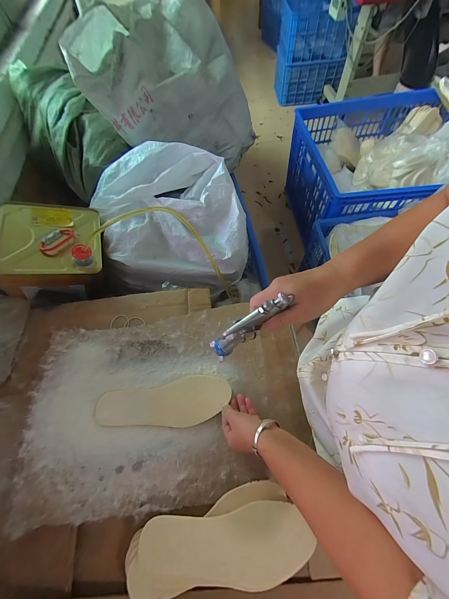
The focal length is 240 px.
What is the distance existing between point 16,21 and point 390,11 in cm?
221.9

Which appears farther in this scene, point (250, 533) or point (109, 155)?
point (109, 155)

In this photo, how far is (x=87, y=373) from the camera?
52.9cm

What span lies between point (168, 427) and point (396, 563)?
0.37 m

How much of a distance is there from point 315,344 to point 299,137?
4.611 ft

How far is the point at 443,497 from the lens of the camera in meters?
0.16

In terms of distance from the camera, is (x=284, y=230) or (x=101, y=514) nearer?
(x=101, y=514)

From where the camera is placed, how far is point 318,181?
121.9cm

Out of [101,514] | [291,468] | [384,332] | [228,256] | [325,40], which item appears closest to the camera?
[384,332]

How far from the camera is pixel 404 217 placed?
33.4cm

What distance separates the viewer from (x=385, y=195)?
1.05m

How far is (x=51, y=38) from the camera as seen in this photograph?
4.879 feet

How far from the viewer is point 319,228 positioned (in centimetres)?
112.9

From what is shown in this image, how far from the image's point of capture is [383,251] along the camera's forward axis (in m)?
0.31

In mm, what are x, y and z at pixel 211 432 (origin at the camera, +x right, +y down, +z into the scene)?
(-25, 259, 478)

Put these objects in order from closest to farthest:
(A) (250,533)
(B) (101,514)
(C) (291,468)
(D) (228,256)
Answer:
1. (C) (291,468)
2. (A) (250,533)
3. (B) (101,514)
4. (D) (228,256)

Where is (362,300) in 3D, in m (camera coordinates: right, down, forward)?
(0.233, 0.002, 0.415)

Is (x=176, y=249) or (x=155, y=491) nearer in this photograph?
(x=155, y=491)

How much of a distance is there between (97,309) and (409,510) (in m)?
0.66

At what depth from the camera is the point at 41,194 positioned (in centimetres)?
103.0

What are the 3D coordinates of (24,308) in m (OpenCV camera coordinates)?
(-0.521, 0.023, 0.638)

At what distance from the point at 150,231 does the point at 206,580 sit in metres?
0.72

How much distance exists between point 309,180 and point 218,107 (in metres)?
0.63
